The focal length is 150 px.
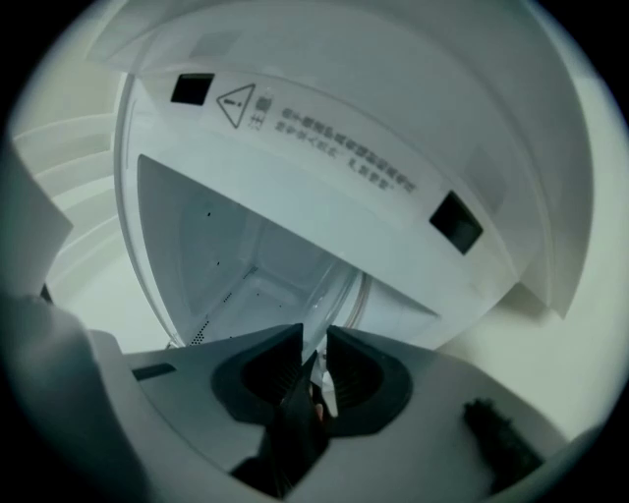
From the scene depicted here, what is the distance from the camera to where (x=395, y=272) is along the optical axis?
5.4 cm

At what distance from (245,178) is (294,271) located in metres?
0.329

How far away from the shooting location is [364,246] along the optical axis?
5.1 cm

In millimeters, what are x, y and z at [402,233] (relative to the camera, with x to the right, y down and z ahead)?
(29, -7, 46)

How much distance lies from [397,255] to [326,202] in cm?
3.2

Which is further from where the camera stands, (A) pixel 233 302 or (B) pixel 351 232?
(A) pixel 233 302

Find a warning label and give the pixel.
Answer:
[244,99]

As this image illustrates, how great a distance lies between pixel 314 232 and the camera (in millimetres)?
52

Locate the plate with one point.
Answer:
[330,301]

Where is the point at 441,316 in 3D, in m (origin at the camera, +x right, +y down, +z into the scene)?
(0.069, 0.035, 0.063)

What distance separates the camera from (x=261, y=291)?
363 millimetres

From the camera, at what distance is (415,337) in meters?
0.080

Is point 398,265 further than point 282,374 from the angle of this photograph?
No

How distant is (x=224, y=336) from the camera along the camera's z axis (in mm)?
232

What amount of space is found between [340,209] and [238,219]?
23.8cm

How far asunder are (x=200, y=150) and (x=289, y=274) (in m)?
0.346

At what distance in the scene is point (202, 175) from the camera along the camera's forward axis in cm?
4.6

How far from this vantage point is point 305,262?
34.5 cm
